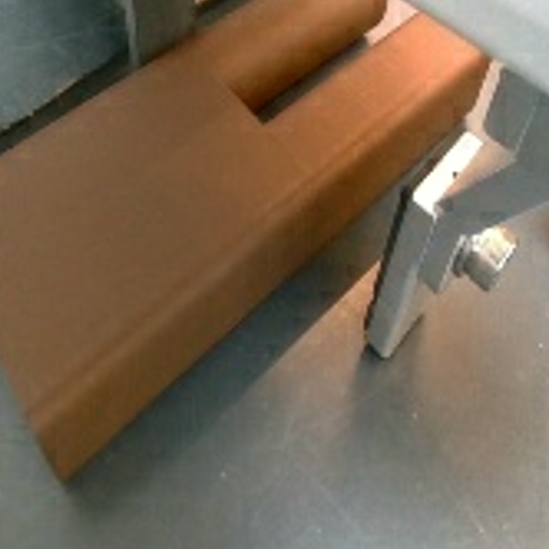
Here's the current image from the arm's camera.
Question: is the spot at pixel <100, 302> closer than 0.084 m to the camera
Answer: No.

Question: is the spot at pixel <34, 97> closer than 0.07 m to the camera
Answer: No.

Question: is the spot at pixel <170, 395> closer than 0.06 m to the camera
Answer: No.

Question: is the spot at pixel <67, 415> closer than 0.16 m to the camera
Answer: Yes.

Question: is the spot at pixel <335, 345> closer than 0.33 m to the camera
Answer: Yes.

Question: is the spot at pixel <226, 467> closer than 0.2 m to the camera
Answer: Yes.

